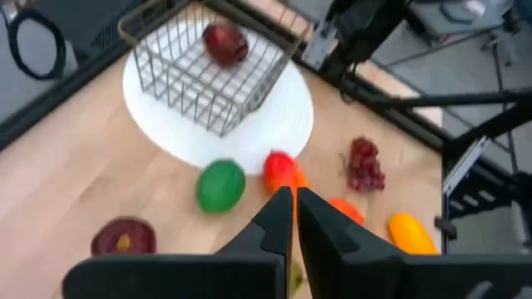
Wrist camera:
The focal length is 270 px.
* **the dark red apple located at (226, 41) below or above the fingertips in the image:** above
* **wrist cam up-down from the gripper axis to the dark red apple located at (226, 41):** up: 8cm
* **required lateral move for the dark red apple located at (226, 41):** left
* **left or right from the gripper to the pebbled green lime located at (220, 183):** left
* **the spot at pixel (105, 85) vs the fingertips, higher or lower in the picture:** higher
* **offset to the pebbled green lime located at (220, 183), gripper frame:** left: 8cm / down: 11cm / forward: 24cm
